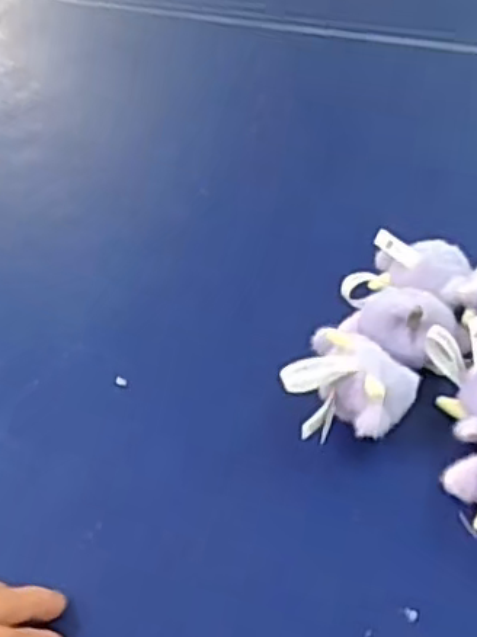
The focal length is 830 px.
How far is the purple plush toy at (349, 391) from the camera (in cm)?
48.3
